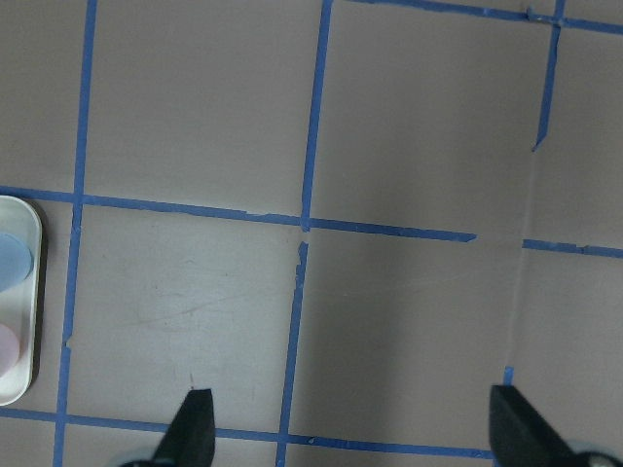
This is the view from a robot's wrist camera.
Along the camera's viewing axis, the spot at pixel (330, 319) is 0.49 m out.
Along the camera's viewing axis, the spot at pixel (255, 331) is 0.49 m out.
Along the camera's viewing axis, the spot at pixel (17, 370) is 0.48 m out.
